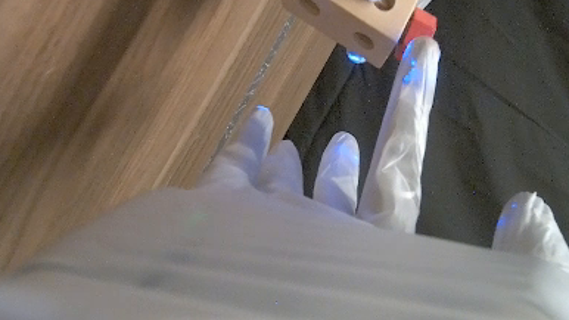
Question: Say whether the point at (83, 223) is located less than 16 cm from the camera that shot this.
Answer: No

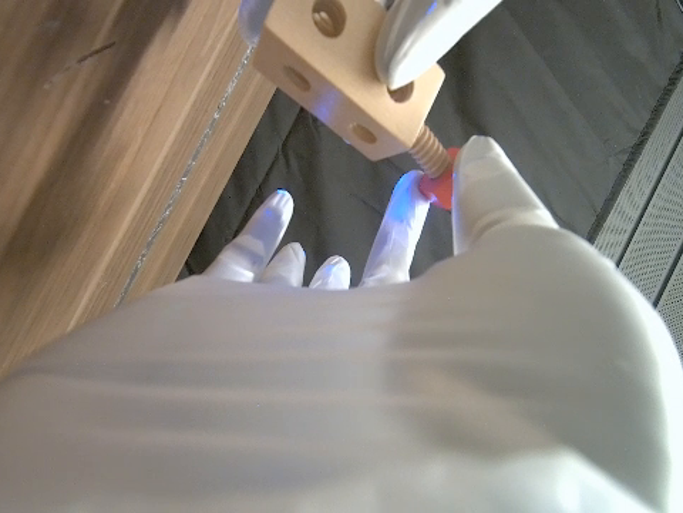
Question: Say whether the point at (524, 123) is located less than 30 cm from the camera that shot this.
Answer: No

